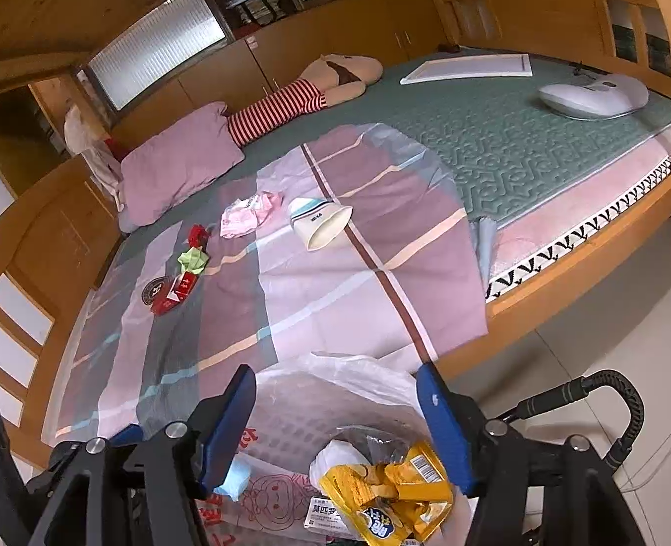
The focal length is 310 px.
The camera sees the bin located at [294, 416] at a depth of 29cm.
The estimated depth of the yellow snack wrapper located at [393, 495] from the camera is 22cm.
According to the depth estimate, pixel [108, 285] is 79cm from the camera.
